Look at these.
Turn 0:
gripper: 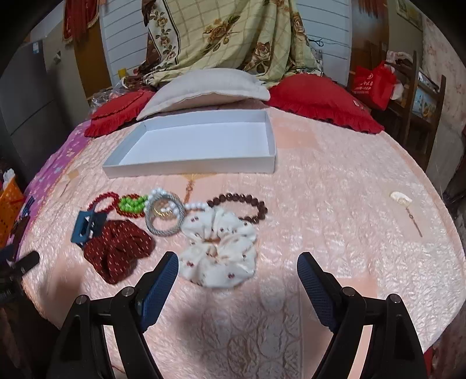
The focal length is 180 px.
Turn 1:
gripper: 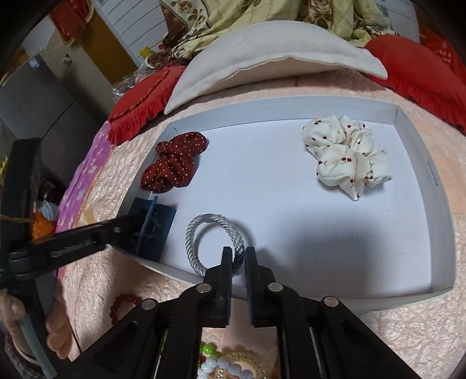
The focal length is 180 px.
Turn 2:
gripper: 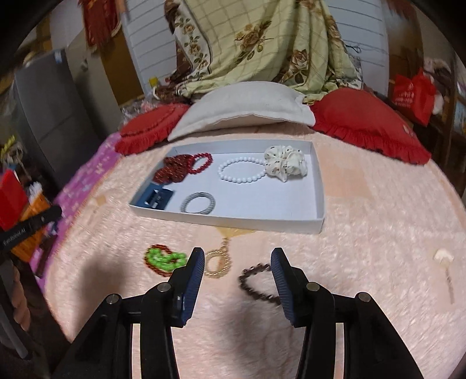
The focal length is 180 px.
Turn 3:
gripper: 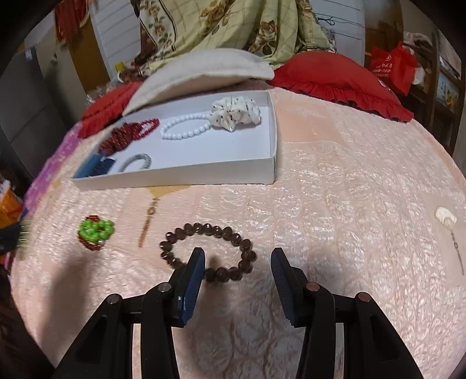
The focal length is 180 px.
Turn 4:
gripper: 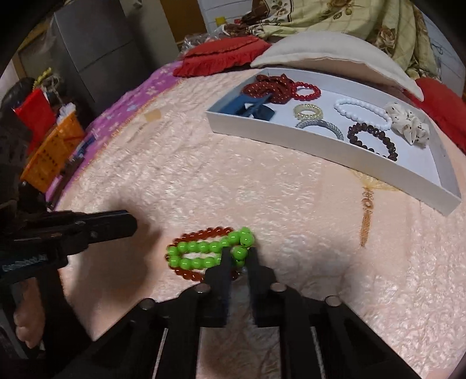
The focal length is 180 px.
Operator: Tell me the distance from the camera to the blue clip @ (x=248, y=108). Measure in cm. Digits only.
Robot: 21.5
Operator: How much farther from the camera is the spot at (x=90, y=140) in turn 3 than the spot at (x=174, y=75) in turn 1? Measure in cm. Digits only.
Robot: 5.9
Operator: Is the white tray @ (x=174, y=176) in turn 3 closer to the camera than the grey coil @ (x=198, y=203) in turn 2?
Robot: yes
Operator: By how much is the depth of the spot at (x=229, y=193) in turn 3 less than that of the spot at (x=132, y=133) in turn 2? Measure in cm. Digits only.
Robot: 33.5
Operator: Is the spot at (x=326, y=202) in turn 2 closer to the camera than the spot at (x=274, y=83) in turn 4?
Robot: no
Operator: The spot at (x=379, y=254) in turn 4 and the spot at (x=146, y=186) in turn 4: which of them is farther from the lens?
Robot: spot at (x=146, y=186) in turn 4
